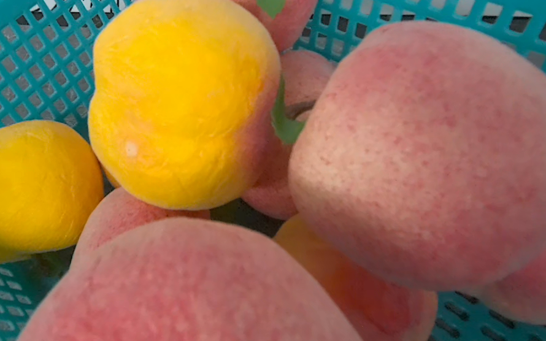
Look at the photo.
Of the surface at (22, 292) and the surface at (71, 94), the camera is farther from the surface at (71, 94).
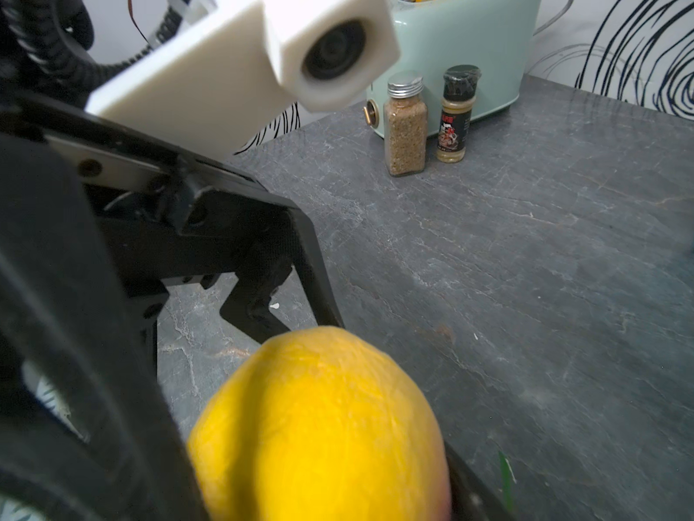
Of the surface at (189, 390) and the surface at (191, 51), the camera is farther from the surface at (189, 390).
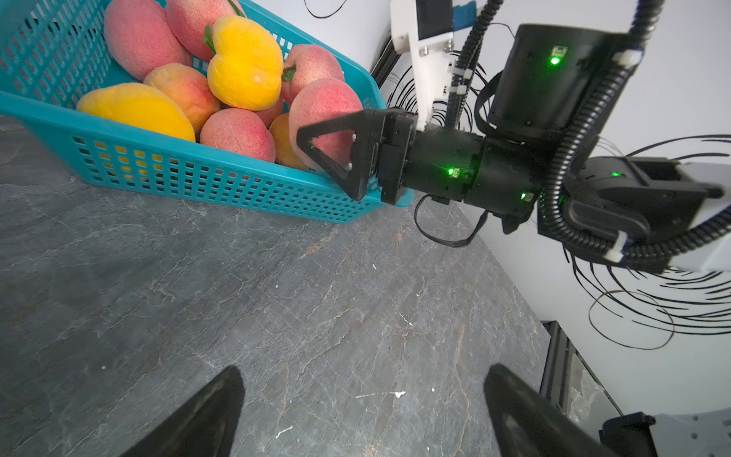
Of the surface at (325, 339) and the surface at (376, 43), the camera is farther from the surface at (376, 43).
